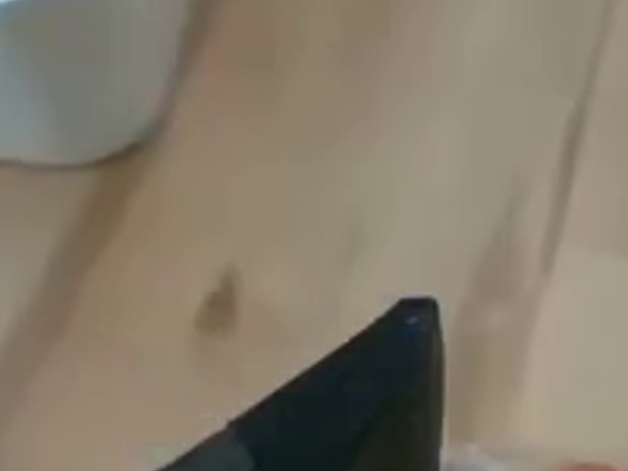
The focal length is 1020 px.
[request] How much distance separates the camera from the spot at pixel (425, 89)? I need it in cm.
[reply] 31.5 centimeters
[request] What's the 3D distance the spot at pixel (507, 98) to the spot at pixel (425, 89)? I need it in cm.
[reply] 2.6 centimeters
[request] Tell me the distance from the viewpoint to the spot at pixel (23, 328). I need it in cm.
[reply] 28.7 centimeters
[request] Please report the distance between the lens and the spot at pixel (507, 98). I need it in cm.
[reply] 31.1 centimeters
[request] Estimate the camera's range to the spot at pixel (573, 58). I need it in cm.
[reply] 31.7 centimeters
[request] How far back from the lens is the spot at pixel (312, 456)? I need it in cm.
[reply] 7.3 centimeters
